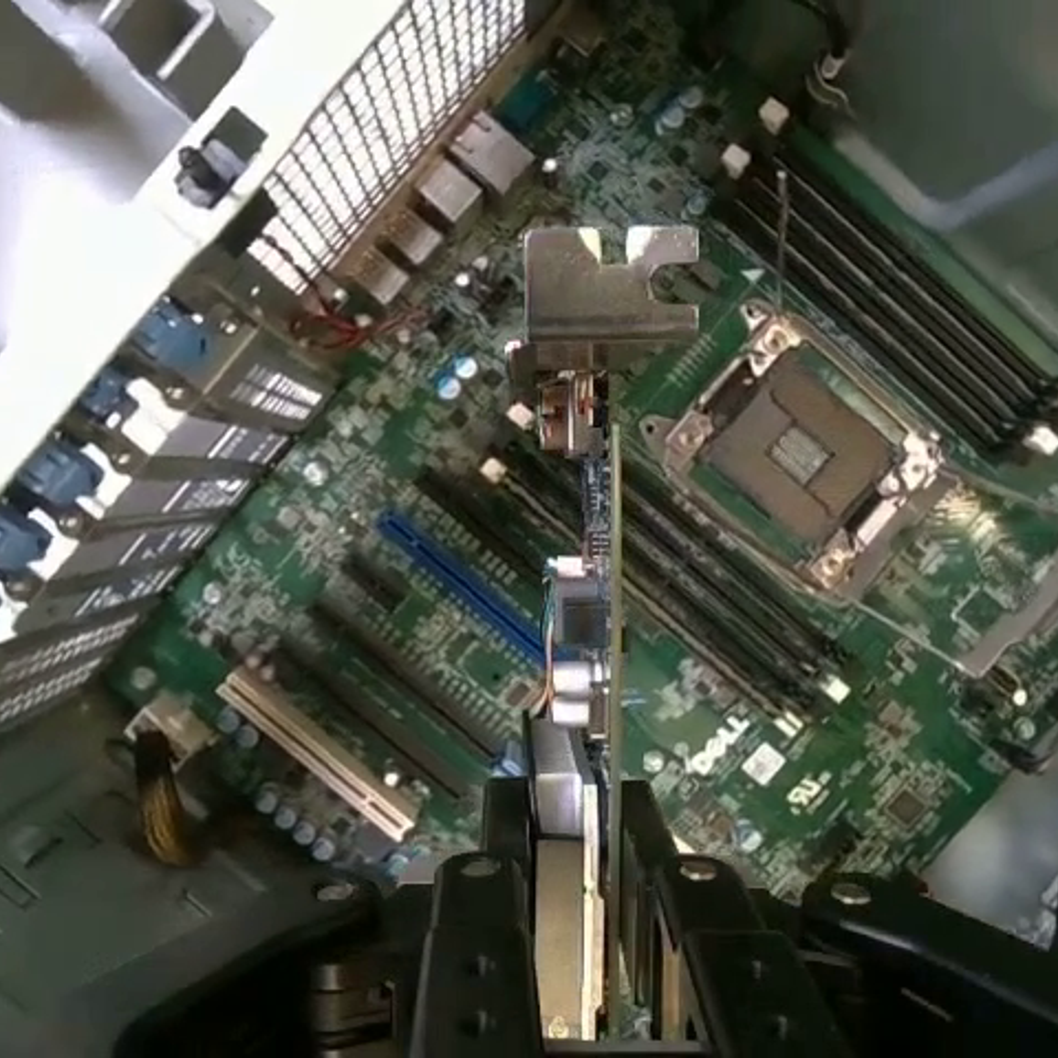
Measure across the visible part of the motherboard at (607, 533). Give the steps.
Physical size ≈ 28.5 cm
Opposite edges: (372, 335), (958, 828)
Apparent size = sqrt((958 - 372)^2 + (828 - 335)^2) = 766 px
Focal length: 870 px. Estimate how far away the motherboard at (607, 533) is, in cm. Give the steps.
Distance from the camera = focal length * physical size / apparent size = 870 * 28.5 / 766 = 32.4 cm
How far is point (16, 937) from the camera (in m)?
0.210
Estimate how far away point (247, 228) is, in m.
0.180
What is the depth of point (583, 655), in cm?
15.1
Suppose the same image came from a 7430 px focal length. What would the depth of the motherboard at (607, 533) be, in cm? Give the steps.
Distance from the camera = focal length * physical size / apparent size = 7430 * 28.5 / 766 = 276.4 cm
